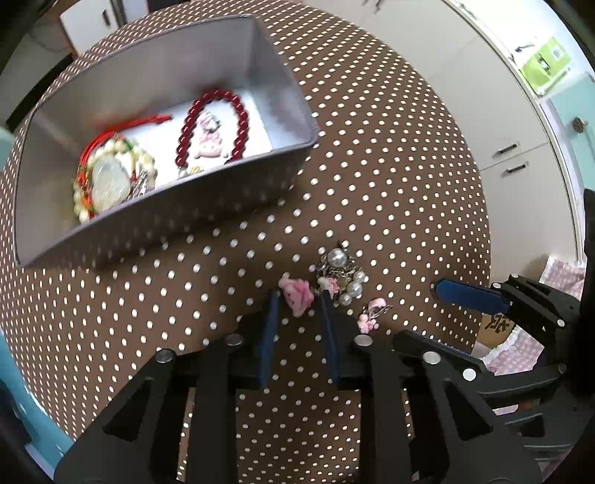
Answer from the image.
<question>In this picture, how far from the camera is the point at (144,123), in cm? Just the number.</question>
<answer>19.7</answer>
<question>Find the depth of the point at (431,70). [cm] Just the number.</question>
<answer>56.7</answer>
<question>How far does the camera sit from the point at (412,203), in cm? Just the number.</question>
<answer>26.4</answer>
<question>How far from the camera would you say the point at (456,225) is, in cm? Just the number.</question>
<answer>28.3</answer>
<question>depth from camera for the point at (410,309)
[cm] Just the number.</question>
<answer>24.8</answer>
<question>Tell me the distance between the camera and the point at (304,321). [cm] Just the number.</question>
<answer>21.7</answer>
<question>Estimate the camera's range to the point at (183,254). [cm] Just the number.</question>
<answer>19.9</answer>
